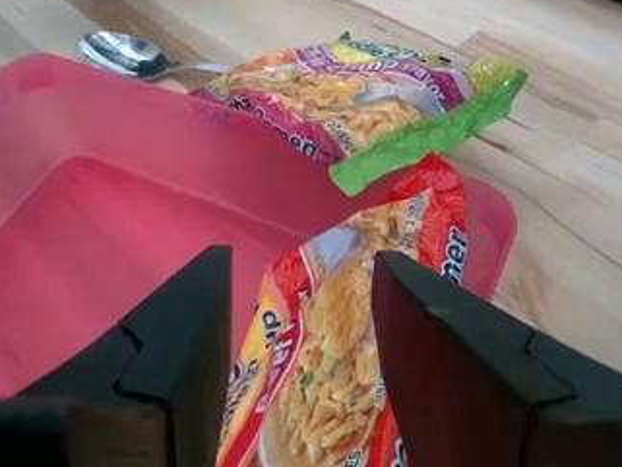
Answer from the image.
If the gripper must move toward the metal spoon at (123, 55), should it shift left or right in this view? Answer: left
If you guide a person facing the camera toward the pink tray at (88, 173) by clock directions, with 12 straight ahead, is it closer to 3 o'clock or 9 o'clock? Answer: 3 o'clock
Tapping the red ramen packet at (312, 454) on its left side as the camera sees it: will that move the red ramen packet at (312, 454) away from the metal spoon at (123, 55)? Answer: yes
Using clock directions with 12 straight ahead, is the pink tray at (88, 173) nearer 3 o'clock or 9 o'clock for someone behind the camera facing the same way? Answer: 9 o'clock
